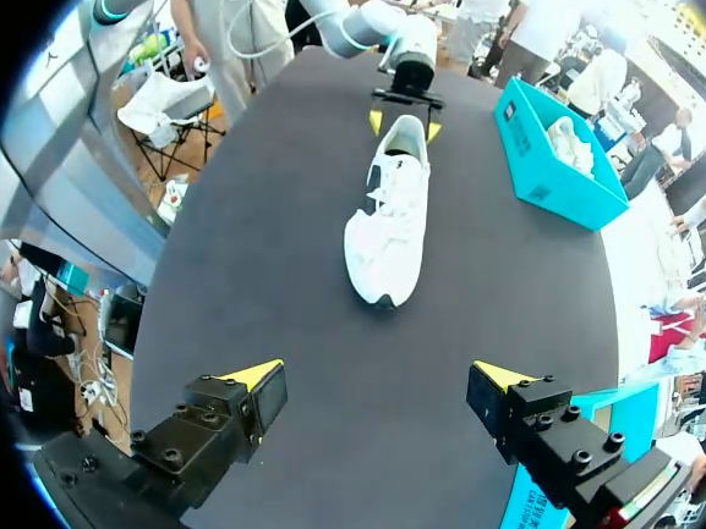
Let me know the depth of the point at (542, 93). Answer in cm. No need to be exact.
47

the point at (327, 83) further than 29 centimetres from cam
Yes.

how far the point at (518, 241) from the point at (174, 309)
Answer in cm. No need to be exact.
61

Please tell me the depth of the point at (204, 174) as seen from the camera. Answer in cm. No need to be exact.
43

